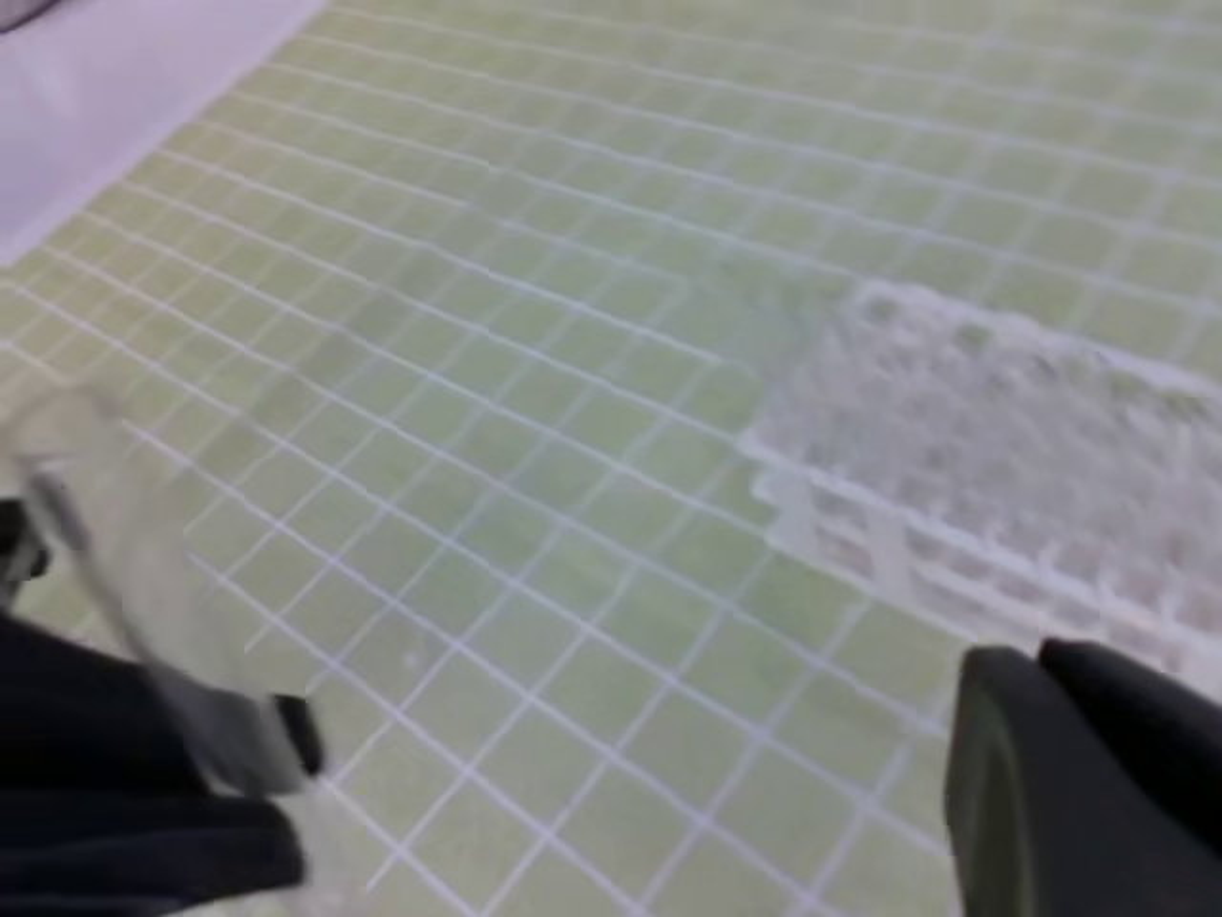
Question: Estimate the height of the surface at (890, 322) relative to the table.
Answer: 6.5cm

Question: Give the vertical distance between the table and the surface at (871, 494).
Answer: 6.4cm

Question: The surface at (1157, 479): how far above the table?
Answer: 6.3cm

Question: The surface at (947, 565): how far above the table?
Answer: 3.9cm

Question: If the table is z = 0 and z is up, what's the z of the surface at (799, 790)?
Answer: 0.0cm

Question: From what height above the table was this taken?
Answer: 41.1cm

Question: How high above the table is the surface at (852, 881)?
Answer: 0.0cm

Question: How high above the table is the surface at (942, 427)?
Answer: 6.4cm

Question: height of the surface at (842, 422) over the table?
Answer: 6.5cm

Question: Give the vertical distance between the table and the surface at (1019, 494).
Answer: 6.2cm

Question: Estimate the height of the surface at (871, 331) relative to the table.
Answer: 6.6cm

